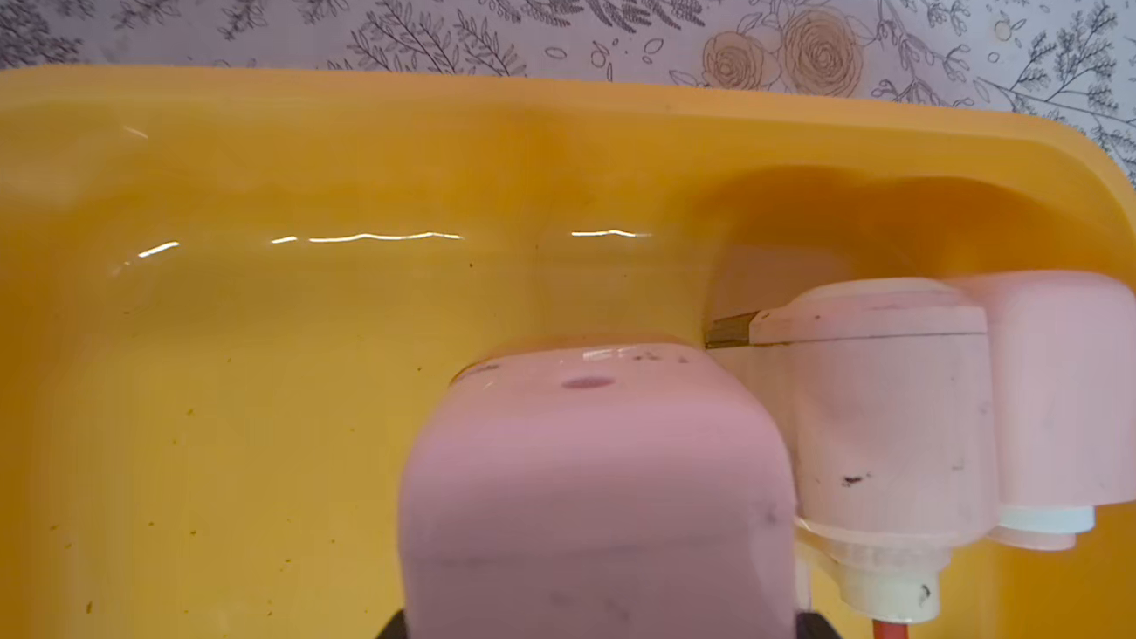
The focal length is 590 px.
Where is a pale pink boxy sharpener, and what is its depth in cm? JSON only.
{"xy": [600, 485], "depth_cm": 7.2}
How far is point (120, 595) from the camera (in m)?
0.183
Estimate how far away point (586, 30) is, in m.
0.229
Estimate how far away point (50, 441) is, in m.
0.174
